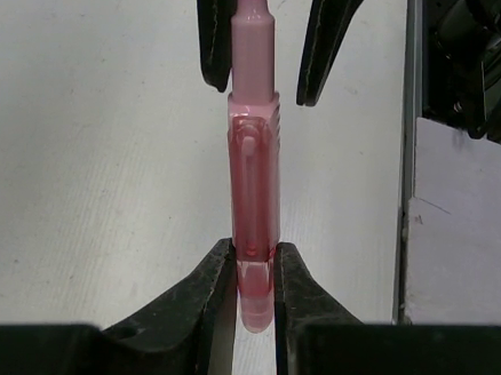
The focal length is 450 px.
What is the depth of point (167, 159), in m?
0.37
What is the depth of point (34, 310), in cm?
30.6
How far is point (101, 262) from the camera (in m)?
0.33
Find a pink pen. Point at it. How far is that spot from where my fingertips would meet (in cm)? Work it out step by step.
Where the fingertips would meet: at (257, 252), depth ≈ 14.9 cm
Pink pen: at (254, 168), depth ≈ 11.6 cm
Ahead = object depth - fingertip depth = 11.6 - 14.9 = -3.3 cm
Right of the fingertips ≈ 0.0 cm
Down from the fingertips ≈ -2.5 cm
Total distance = √(ahead² + right² + down²) = √((-3.3)² + 0.0² + (-2.5)²) = 4.1 cm
